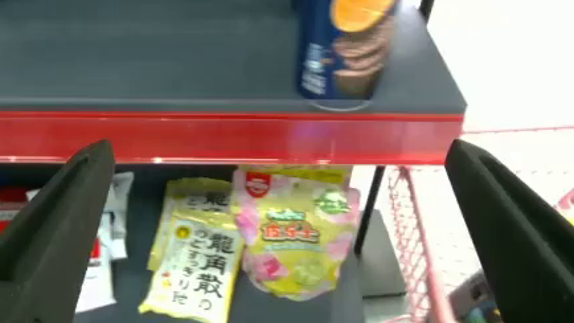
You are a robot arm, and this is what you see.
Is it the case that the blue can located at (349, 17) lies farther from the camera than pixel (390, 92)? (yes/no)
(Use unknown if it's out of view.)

No

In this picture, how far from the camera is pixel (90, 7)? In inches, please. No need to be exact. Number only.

17

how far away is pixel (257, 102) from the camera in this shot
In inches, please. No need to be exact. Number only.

13

